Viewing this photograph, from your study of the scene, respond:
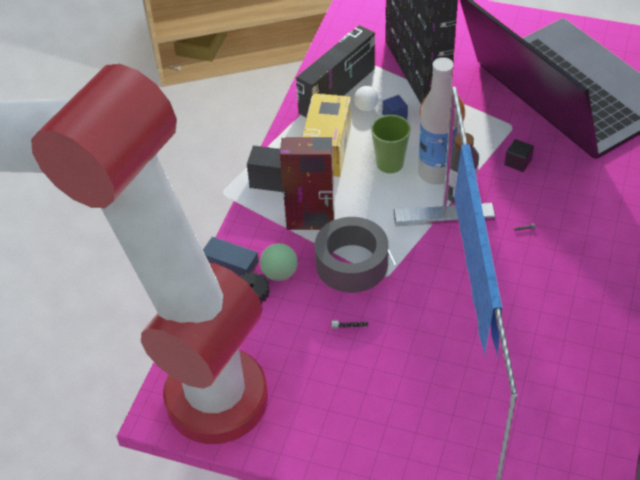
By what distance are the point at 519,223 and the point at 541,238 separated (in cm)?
4.4

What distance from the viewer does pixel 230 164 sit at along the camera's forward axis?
8.874 feet

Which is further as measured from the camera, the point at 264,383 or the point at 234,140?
the point at 234,140

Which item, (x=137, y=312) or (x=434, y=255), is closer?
(x=434, y=255)

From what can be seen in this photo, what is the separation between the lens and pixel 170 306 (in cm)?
132.0

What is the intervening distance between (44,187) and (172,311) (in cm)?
145.5

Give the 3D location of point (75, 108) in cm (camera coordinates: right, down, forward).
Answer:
(-25.9, -13.9, 115.3)

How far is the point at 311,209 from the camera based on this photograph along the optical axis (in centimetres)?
170.0

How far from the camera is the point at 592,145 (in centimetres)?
178.1

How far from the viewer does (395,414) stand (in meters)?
1.513

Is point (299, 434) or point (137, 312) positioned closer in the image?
point (299, 434)

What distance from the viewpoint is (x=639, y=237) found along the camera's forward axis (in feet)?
5.593

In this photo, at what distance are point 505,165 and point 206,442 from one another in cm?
69.4

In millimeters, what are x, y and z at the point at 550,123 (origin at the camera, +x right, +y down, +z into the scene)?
(397, -201, 1877)

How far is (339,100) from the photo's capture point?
1.828 meters

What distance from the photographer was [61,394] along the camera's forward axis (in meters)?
2.283

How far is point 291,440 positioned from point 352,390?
0.116 meters

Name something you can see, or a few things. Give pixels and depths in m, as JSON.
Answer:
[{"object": "block", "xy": [395, 107], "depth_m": 1.869}, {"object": "laptop", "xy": [558, 86], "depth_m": 1.727}]
